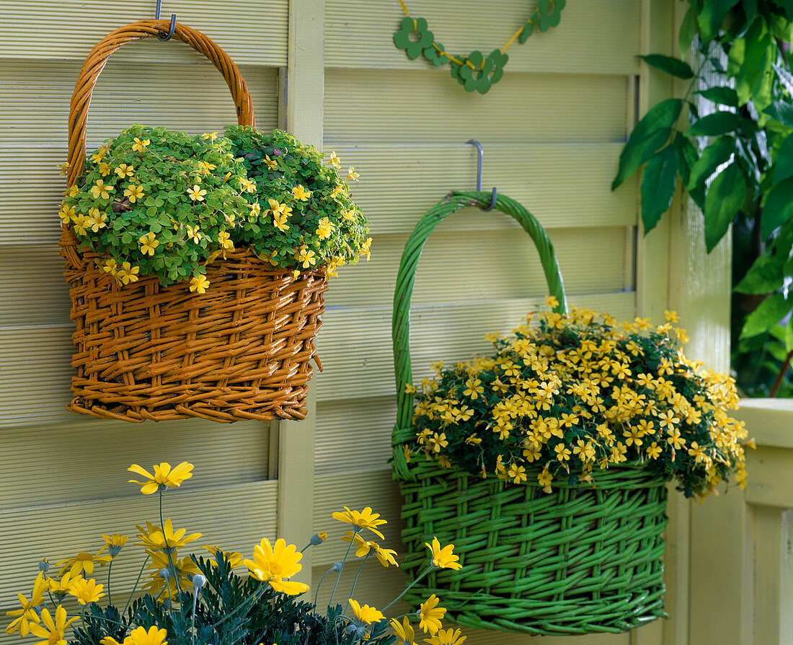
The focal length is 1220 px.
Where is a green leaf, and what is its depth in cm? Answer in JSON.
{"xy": [647, 137], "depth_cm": 137.5}
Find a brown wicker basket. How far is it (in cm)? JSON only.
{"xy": [177, 322], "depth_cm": 102.1}
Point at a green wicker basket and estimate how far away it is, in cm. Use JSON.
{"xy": [522, 521], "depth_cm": 116.1}
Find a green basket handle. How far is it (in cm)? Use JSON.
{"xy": [407, 295], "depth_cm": 120.7}
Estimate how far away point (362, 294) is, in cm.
128.0
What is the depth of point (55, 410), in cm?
114.1
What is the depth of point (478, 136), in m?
1.333
